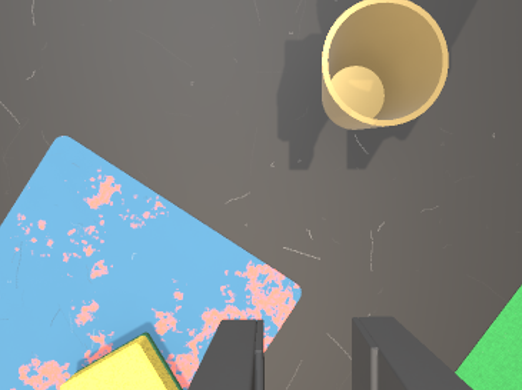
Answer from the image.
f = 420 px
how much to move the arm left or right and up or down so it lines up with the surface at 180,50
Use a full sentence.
The gripper is lined up with the surface at 180,50 once it moves 7.0 centimetres left and 13.9 centimetres up.
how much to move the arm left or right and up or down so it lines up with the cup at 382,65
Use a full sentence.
The gripper is lined up with the cup at 382,65 once it moves 6.4 centimetres right and 12.5 centimetres up.
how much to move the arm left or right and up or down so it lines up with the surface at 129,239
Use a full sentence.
The gripper is lined up with the surface at 129,239 once it moves 10.7 centimetres left and 1.0 centimetres up.
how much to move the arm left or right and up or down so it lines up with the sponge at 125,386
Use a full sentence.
The gripper is lined up with the sponge at 125,386 once it moves 10.4 centimetres left and 8.4 centimetres down.
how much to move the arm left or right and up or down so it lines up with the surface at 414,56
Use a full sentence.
The gripper is lined up with the surface at 414,56 once it moves 7.3 centimetres right and 12.1 centimetres up.
